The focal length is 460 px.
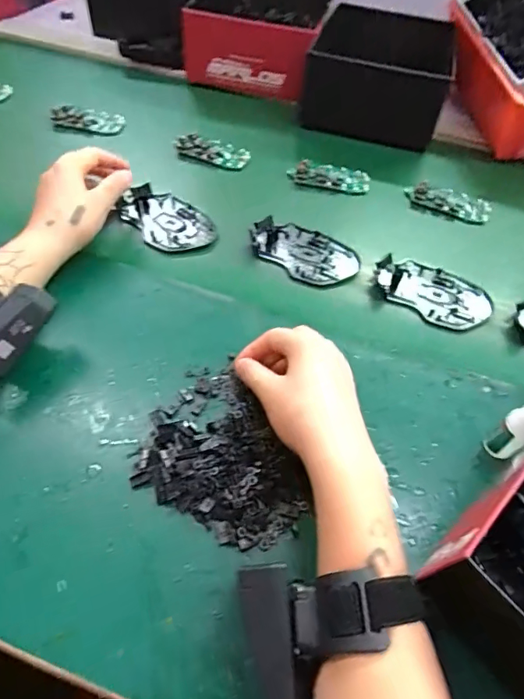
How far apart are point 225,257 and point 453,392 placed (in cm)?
25.3

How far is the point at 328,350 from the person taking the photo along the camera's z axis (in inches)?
13.07

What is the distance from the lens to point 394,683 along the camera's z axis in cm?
21.8

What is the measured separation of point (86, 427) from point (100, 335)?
0.293 ft

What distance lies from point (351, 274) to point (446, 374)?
139 mm

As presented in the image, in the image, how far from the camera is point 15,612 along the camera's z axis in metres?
0.279

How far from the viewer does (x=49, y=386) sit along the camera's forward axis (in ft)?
1.200

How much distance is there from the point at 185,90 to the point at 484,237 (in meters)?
0.480

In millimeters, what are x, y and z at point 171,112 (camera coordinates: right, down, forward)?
(-128, -335, 647)

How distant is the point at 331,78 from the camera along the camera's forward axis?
1.868 ft

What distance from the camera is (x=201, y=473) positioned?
1.047ft

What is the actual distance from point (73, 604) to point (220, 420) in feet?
0.491

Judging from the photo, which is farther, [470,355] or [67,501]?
[470,355]

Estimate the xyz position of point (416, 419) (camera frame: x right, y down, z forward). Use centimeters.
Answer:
(12.4, 5.6, 36.7)

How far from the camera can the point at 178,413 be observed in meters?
0.354

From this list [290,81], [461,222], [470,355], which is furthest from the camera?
[290,81]

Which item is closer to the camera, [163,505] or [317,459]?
[317,459]

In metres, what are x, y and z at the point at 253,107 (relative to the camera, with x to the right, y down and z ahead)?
(-0.013, -0.348, 0.657)

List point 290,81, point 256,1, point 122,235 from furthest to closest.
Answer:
1. point 256,1
2. point 290,81
3. point 122,235

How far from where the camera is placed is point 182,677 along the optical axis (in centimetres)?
26.2

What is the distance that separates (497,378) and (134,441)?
0.309 meters

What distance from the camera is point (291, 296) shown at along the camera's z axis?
446 mm

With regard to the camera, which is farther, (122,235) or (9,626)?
(122,235)
